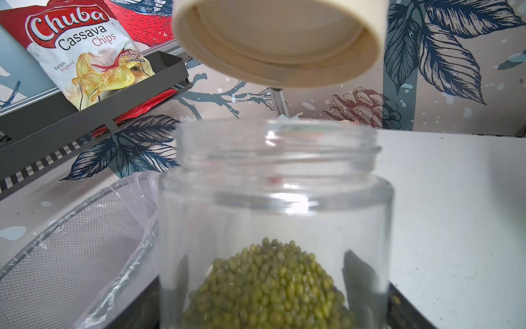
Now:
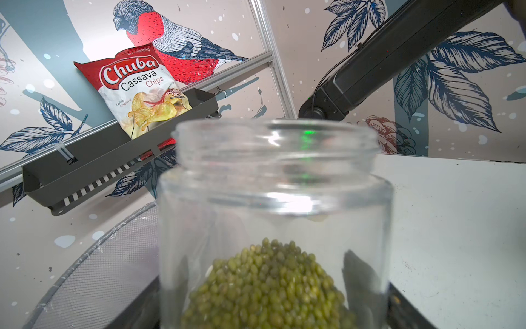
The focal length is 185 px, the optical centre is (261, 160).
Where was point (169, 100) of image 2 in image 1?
[124, 64]
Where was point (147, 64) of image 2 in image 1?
[92, 16]
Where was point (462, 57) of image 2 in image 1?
[458, 20]
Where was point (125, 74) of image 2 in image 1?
[62, 28]
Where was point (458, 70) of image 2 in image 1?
[452, 34]
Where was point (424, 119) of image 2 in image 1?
[412, 90]
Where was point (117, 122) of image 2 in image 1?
[59, 91]
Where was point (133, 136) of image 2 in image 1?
[81, 109]
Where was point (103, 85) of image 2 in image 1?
[32, 42]
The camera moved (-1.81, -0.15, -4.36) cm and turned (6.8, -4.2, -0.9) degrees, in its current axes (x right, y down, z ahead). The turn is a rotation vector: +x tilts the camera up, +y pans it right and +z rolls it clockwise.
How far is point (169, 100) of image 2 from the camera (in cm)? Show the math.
Match in image 1: (124, 64)
Lens distortion: small, but non-square pixels can throw off triangulation
Depth ≈ 45.6 cm
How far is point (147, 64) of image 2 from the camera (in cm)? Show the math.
Match in image 1: (92, 16)
Lens distortion: small, but non-square pixels can throw off triangulation
Depth ≈ 47.0 cm
